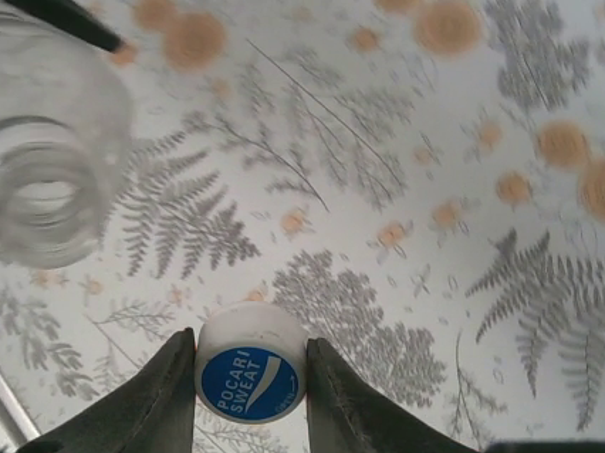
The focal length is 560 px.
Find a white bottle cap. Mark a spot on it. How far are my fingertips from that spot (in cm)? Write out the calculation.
Where the fingertips would meet: pixel (253, 348), depth: about 14.9 cm
White bottle cap: pixel (252, 342), depth: about 13.4 cm
Ahead = object depth - fingertip depth = 13.4 - 14.9 = -1.5 cm
Right of the fingertips: about 0.0 cm
Down from the fingertips: about -0.3 cm
Straight-line distance = sqrt(ahead^2 + right^2 + down^2) = sqrt((-1.5)^2 + 0.0^2 + (-0.3)^2) = 1.5 cm
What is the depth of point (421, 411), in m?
0.328
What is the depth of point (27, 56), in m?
0.148
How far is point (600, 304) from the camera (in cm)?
31.9
